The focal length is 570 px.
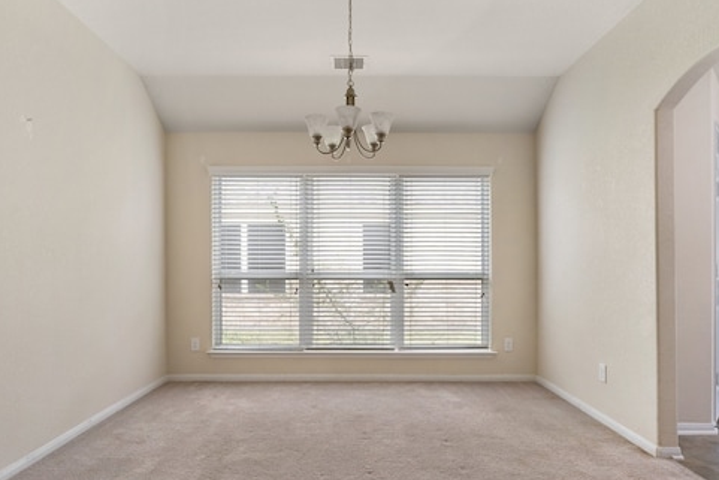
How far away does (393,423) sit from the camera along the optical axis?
392 cm

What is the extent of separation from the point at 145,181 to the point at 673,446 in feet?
14.3

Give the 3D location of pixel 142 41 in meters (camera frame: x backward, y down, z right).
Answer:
(-4.14, -1.43, -1.56)

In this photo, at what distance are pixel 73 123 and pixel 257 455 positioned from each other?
241 centimetres

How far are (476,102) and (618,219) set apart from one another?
1945mm

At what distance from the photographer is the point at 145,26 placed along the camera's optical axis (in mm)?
3880

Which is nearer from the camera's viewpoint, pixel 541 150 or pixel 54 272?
pixel 54 272

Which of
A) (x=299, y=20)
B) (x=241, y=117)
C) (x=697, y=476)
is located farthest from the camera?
(x=241, y=117)

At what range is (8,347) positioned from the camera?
2.93 meters

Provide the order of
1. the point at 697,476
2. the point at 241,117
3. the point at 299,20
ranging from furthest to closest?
the point at 241,117 → the point at 299,20 → the point at 697,476

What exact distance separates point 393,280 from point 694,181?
8.76 feet

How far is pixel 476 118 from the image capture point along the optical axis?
540cm

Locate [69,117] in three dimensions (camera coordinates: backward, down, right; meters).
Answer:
(-3.64, -0.78, -1.85)

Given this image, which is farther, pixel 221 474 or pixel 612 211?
pixel 612 211

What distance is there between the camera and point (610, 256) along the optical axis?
387 centimetres

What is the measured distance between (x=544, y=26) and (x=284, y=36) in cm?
179

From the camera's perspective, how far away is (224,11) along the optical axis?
144 inches

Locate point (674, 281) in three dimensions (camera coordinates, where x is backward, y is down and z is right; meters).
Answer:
(-3.36, 0.25, 1.86)

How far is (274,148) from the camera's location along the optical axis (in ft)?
18.1

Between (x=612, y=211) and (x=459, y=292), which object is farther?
(x=459, y=292)

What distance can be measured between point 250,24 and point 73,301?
85.0 inches

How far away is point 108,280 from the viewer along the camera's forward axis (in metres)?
4.13

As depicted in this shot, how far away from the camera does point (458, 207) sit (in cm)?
557
